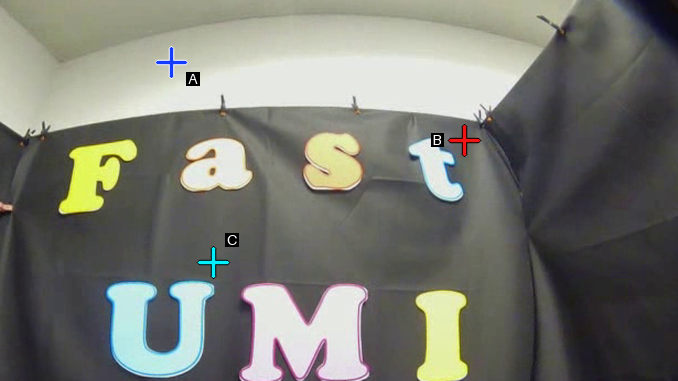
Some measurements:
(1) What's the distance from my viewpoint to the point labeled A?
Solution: Roughly 1.84 m from the viewpoint.
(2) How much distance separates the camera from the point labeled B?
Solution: 1.35 m.
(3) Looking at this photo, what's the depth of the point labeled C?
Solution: About 0.97 m from the camera.
